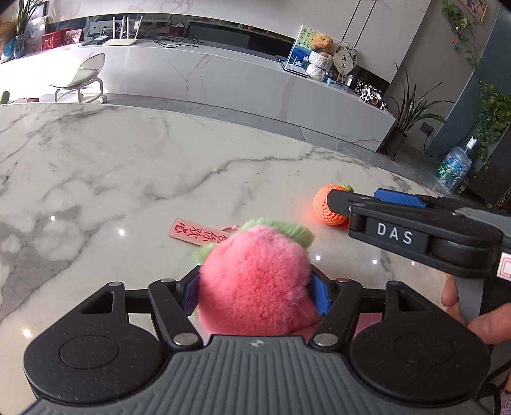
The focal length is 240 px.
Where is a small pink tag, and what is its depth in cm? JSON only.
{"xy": [187, 231], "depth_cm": 19.7}
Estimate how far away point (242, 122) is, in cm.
122.9
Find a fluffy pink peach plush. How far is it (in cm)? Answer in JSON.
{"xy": [254, 275], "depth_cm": 12.0}
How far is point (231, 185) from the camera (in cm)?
25.1
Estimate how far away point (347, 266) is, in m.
0.223
